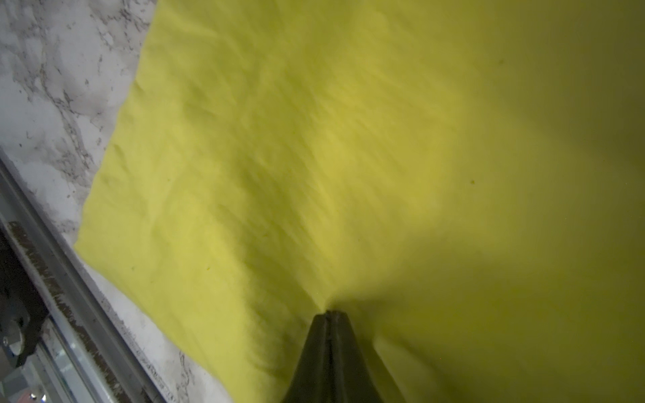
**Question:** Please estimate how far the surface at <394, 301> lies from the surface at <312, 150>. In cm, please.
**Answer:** Just about 6.3 centimeters.

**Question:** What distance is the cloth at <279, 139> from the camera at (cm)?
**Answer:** About 9.4 centimeters from the camera.

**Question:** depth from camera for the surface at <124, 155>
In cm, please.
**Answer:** Maybe 13.9 centimeters.

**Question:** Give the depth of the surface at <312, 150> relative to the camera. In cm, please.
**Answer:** Somewhere near 9.1 centimeters.

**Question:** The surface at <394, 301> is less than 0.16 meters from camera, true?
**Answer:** yes

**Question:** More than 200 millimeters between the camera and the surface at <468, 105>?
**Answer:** no

